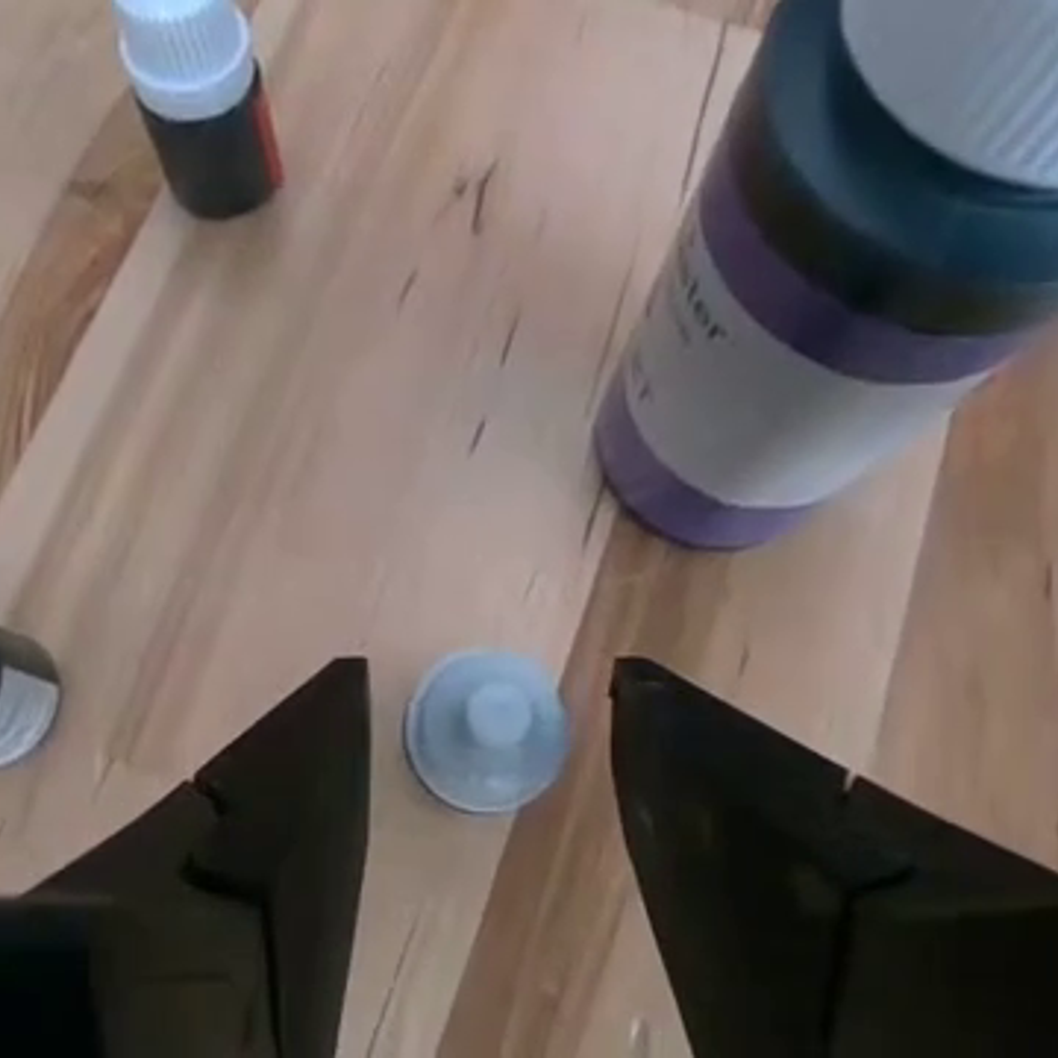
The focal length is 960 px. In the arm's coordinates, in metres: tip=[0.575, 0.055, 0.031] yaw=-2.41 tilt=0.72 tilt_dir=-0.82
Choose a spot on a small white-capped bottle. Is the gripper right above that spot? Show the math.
Small white-capped bottle: at (486, 730)
Where the gripper would land: (487, 728)
Gap right in the picture ≈ -0.002 m
Gap up in the picture ≈ -0.005 m
Picture right, in the arm's axes = (cos(yaw), sin(yaw)) = (cos(-2.41), sin(-2.41)) = (-0.744, -0.668)
Picture up, in the arm's axes = (-sin(yaw), cos(yaw)) = (0.668, -0.744)
Move = gap right × picture right + gap up × picture up = -0.002 × (-0.744, -0.668) + (-0.005) × (0.668, -0.744) = (-0.002, 0.005) m
Target = tip + move = (0.575, 0.055) + (-0.002, 0.005) = (0.573, 0.060) m
Length of the move = √((-0.002)² + 0.005²) = 0.005 m
Lined up (within 0.02 m)? 0.005 < 0.02, so yes
